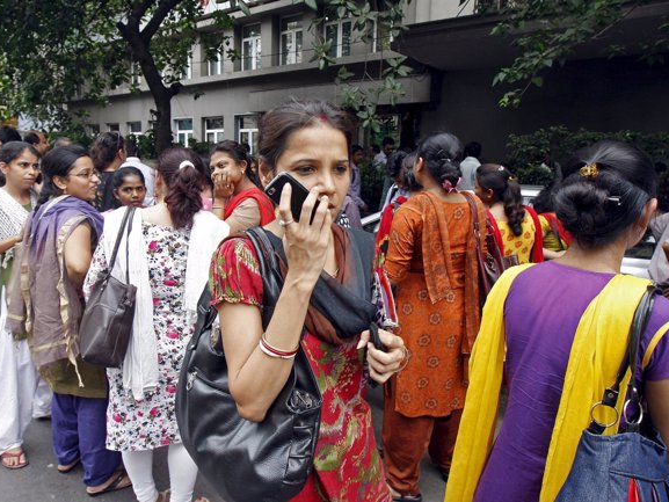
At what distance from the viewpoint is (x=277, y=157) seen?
138 centimetres

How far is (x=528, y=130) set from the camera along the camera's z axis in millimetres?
11188

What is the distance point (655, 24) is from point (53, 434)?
8853 millimetres

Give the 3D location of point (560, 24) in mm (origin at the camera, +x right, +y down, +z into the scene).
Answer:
(2609, -2608, 6195)

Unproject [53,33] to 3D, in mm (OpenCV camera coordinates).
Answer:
(-4609, -3582, 8887)

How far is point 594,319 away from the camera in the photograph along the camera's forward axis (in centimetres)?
139

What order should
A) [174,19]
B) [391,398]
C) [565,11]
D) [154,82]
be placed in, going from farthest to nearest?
[174,19] → [154,82] → [565,11] → [391,398]

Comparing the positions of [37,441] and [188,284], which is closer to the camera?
[188,284]

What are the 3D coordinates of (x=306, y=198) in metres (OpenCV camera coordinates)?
(-0.06, -0.11, 1.12)

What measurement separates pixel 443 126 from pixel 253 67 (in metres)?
7.97

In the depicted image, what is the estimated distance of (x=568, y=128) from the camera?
10.6 m

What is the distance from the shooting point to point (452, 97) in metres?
12.3

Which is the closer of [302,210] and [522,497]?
[302,210]

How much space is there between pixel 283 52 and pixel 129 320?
15.8m

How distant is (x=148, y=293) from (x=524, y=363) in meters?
1.67

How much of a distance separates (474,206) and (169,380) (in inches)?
70.6

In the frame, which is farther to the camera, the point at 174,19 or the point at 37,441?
the point at 174,19

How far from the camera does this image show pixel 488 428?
1.68 meters

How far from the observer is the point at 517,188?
133 inches

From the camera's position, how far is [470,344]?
9.45 ft

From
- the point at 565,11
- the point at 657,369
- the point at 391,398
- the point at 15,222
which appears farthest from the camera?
the point at 565,11

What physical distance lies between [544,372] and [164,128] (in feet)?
33.3

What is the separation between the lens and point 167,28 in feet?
41.1
